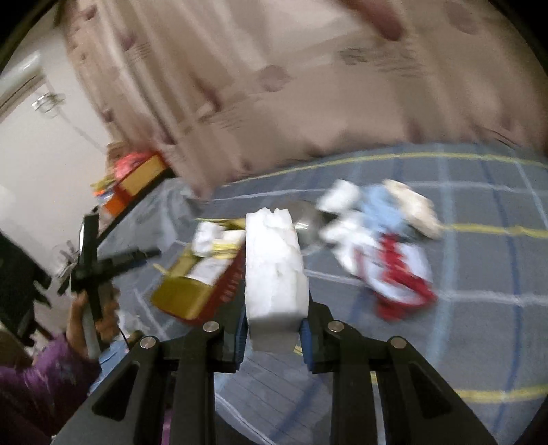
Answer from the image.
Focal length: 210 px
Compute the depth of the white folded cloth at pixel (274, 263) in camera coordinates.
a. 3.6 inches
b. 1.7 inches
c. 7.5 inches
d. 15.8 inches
a. 3.6 inches
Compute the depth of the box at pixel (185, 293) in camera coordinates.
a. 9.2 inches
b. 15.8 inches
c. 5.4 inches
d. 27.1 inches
b. 15.8 inches
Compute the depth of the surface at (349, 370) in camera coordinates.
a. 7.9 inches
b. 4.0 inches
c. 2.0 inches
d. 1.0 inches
c. 2.0 inches
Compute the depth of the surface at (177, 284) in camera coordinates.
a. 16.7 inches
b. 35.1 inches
a. 16.7 inches
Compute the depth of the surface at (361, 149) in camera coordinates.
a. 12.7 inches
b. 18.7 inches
b. 18.7 inches
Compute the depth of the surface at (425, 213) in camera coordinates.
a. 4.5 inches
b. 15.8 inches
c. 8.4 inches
c. 8.4 inches
